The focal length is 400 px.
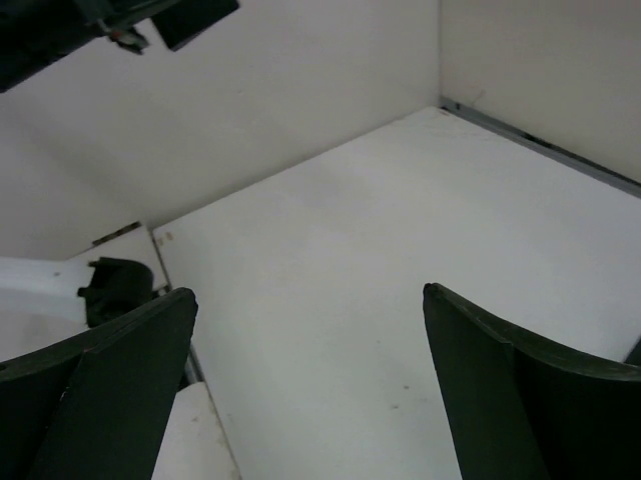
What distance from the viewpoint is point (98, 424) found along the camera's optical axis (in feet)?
0.279

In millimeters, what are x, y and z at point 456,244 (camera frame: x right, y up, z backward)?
(202, -2, -598)

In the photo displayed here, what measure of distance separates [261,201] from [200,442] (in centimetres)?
44.2

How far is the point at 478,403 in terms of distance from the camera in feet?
0.321

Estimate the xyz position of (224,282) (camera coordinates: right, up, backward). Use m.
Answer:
(-0.154, -0.062, -0.624)

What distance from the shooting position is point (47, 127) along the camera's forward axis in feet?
2.051

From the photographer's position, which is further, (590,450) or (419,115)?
(419,115)

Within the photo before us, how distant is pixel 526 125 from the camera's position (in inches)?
31.20

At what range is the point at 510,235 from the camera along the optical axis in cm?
59.2

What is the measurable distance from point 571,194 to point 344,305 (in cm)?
41.6

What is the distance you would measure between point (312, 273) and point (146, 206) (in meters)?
0.391

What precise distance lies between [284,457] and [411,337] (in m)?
0.203

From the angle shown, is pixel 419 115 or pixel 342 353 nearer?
pixel 342 353

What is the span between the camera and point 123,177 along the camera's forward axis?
72.5cm

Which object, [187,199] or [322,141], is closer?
[187,199]

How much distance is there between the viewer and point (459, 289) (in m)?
0.538

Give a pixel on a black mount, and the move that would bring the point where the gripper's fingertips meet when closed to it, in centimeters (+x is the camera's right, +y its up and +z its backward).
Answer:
(113,288), offset (-23.5, -3.3, -30.4)

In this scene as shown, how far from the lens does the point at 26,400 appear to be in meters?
0.065
